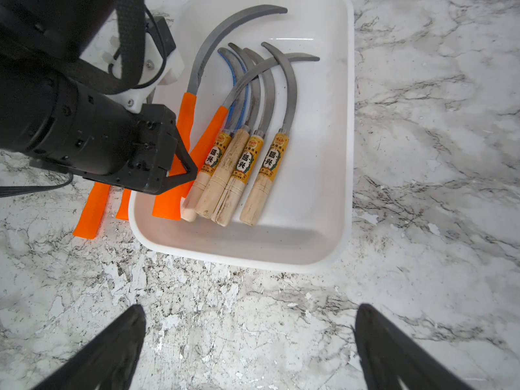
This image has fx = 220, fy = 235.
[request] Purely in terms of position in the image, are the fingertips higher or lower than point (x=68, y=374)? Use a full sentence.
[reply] In the image, the fingertips appear higher than point (x=68, y=374).
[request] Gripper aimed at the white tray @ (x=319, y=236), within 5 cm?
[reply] No
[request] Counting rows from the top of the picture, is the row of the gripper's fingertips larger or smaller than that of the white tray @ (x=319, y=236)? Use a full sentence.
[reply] The row number is larger for the gripper's fingertips.
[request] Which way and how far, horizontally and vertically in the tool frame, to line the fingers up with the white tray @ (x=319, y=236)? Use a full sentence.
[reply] The in-plane displacement from the gripper axis to the white tray @ (x=319, y=236) amounts to 9.3 cm to the right and 8.1 cm down.
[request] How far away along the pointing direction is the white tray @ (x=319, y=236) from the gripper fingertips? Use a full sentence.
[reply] Measured along the approach axis, the fingertips are short of the white tray @ (x=319, y=236) by 16.4 cm.
